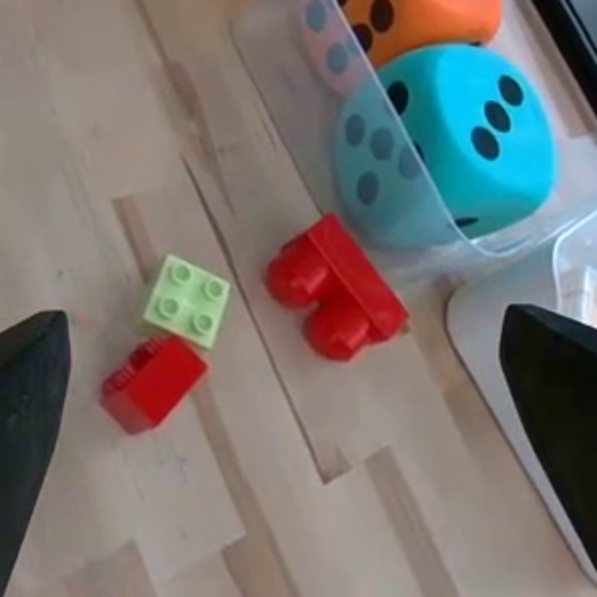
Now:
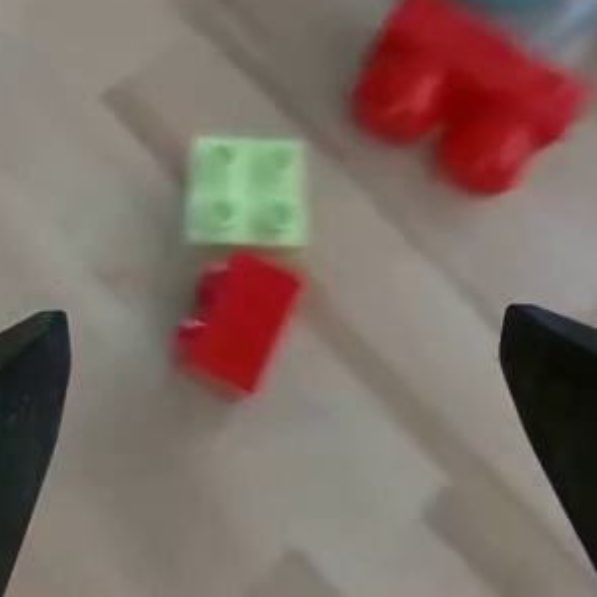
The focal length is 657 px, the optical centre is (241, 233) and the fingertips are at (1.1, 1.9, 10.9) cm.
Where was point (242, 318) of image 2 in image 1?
[161, 380]
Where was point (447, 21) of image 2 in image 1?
[339, 242]
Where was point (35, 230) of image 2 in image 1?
[39, 270]
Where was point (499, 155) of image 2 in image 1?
[345, 337]
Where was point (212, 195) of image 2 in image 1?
[166, 295]
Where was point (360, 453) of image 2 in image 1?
[196, 496]
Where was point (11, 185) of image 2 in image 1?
[33, 234]
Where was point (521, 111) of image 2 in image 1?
[367, 314]
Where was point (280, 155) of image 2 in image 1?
[217, 286]
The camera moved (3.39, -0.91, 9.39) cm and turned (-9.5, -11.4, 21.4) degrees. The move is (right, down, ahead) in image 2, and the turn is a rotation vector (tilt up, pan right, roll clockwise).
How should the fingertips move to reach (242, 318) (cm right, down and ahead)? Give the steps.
Same point in image 1: (161, 380)
Lens distortion: small
With the camera's turn undone = (161, 380) rotated by (9.5, 11.4, -21.4) degrees = (328, 266)
Shift in x = 328 - 242 = 86 px
Pixels from centre = 328 - 241 = 87 px
Depth = (focal length * move right - pixels from centre * move ahead) / shift = (657 * 3.39 - 87 * 9.39) / 86 = (2227.23 - 816.93) / 86 = 1410.3 / 86 = 16.4 cm
Right of the camera = (x - centre x) * depth / focal length = (242 - 241) * 16.4 / 657 = 0.0 cm
Down from the camera = (y - centre y) * depth / focal length = (318 - 233) * 16.4 / 657 = 2.1 cm
Offset = (right, down, depth) - fingertips = (0.0, 2.1, 16.4) - (1.1, 1.9, 10.9) = (-1.1, 0.2, 5.5) cm
Would the fingertips close on that exact spot? no
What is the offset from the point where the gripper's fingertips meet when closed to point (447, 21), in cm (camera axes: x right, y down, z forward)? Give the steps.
Same point in image 1: (339, 242)
Lens distortion: small
With the camera's turn undone = (339, 242) rotated by (9.5, 11.4, -21.4) degrees = (454, 68)
Shift in y = 68 - 21 = 47 px
Pixels from centre = 68 - 233 = -165 px
Depth = (focal length * move down - pixels from centre * move ahead) / shift = (657 * (-0.91) - (-165) * 9.39) / 47 = (-597.87 - (-1549.35)) / 47 = 951.48 / 47 = 20.2 cm
Right of the camera = (x - centre x) * depth / focal length = (447 - 241) * 20.2 / 657 = 6.3 cm
Down from the camera = (y - centre y) * depth / focal length = (21 - 233) * 20.2 / 657 = -6.5 cm
Offset = (right, down, depth) - fingertips = (6.3, -6.5, 20.2) - (1.1, 1.9, 10.9) = (5.2, -8.4, 9.3) cm
Would the fingertips close on that exact spot? no
